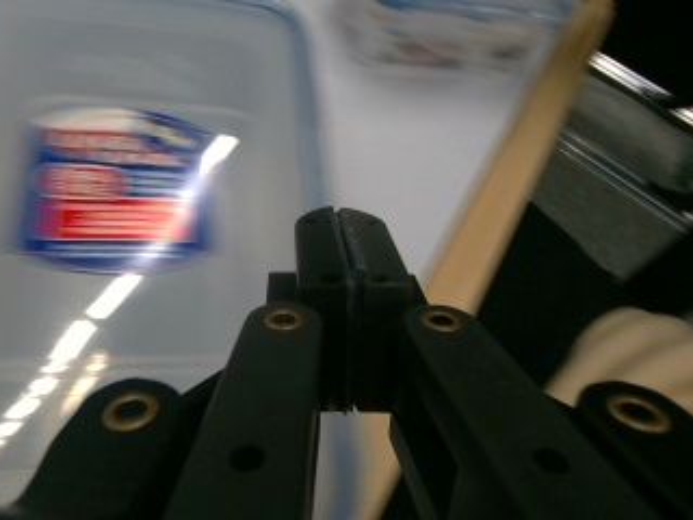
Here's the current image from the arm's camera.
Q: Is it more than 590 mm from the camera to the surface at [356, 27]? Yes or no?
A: no
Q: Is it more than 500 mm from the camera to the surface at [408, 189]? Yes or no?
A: no
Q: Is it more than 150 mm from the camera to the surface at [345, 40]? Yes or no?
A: yes
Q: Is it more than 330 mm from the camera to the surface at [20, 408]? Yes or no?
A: no
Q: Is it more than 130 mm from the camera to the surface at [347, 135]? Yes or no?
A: yes
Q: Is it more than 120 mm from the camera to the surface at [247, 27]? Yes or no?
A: yes
